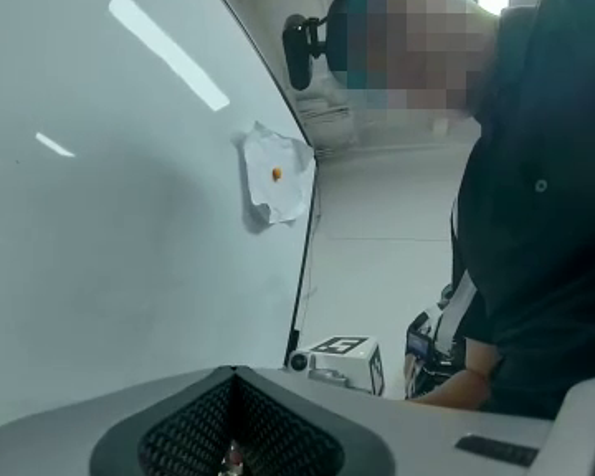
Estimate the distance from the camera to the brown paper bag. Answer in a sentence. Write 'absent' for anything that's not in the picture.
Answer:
absent
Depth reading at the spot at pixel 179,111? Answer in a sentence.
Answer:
The picture puts the spot at pixel 179,111 at a depth of 0.263 m.
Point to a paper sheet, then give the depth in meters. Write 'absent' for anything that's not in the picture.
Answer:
270,174, 0.452 m
